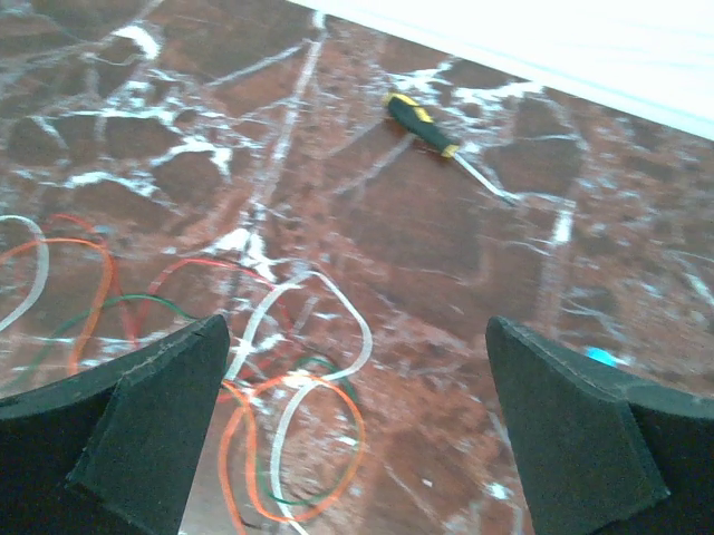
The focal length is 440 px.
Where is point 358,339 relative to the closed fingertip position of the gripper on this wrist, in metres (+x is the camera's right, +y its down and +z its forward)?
(0.004, 0.039, 0.212)

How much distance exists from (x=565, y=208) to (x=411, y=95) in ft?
0.624

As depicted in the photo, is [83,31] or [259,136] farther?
[83,31]

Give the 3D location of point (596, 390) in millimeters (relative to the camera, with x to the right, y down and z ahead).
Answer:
(44, 23, 82)

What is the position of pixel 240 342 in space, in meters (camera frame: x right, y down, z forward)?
(-0.099, 0.060, 0.362)

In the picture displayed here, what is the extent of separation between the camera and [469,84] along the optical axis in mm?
453

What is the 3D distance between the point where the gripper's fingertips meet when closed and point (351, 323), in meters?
0.218

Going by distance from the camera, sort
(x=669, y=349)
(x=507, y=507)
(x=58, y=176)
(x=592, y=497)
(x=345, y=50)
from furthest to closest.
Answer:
(x=345, y=50) → (x=58, y=176) → (x=669, y=349) → (x=507, y=507) → (x=592, y=497)

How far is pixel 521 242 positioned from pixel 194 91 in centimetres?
36.3

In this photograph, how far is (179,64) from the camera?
0.470 meters

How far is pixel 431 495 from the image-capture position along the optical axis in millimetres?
319

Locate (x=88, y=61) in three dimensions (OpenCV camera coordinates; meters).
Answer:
(-0.297, -0.229, 0.474)

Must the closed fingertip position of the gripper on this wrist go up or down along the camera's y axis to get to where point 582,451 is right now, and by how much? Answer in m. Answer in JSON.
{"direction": "down", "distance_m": 0.018}

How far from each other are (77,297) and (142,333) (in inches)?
2.81

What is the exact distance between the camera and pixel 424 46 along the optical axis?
18.62 inches

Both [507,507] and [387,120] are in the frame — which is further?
[387,120]

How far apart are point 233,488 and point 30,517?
0.290 metres

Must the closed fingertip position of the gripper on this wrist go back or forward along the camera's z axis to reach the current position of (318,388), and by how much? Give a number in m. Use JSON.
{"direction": "forward", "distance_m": 0.199}

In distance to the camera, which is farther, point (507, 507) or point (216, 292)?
point (216, 292)

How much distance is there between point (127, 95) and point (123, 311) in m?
0.239

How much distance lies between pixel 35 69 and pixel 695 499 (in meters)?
0.626

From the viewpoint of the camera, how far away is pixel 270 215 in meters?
0.403

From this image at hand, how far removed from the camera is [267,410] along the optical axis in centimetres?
34.2

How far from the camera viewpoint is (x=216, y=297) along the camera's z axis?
37.6 cm

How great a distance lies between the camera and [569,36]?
43.1 cm

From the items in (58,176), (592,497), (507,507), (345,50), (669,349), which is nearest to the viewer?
(592,497)

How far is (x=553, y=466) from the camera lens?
0.099 meters
